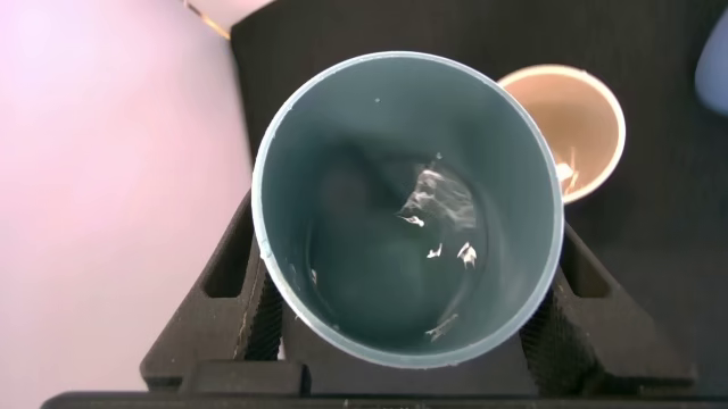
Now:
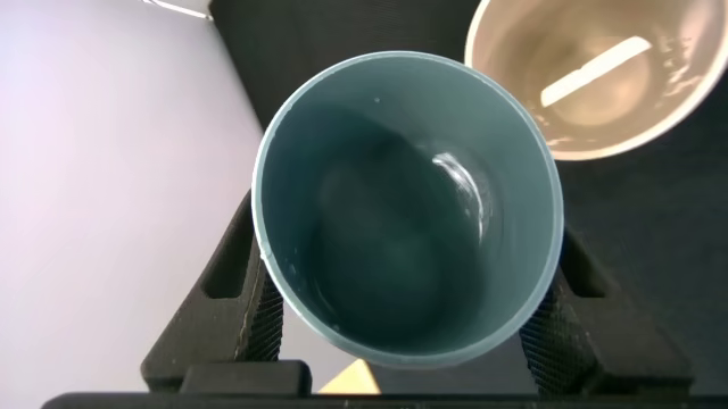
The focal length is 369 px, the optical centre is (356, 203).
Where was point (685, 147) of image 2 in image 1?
[578, 228]
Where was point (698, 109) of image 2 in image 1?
[588, 206]
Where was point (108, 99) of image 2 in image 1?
[127, 66]
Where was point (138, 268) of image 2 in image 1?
[114, 222]
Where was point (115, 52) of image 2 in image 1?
[143, 31]
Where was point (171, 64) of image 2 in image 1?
[187, 59]
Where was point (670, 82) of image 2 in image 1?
[576, 181]
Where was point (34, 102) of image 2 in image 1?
[62, 43]
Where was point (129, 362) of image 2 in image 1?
[81, 308]
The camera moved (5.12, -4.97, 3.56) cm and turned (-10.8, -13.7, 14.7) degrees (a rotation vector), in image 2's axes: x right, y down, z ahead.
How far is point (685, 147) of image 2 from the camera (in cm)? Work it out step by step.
Same point in image 1: (578, 228)
Lens distortion: small
With the camera's turn undone = (578, 228) rotated by (10.8, 13.7, -14.7) degrees = (717, 73)
Disparity in y = 73 - 147 = -74 px
Pixels from centre = 73 - 203 = -130 px
Depth = (focal length * move down - pixels from centre * move ahead) / disparity = (369 * (-4.97) - (-130) * 3.56) / (-74) = (-1833.93 - (-462.8)) / (-74) = -1371.13 / (-74) = 18.5 cm
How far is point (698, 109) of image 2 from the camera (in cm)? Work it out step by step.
Same point in image 1: (588, 206)
Lens distortion: small
With the camera's turn undone = (588, 206) rotated by (10.8, 13.7, -14.7) degrees = (729, 41)
Disparity in y = 41 - 109 = -68 px
Pixels from centre = 41 - 203 = -162 px
Depth = (focal length * move down - pixels from centre * move ahead) / disparity = (369 * (-4.97) - (-162) * 3.56) / (-68) = (-1833.93 - (-576.72)) / (-68) = -1257.21 / (-68) = 18.5 cm
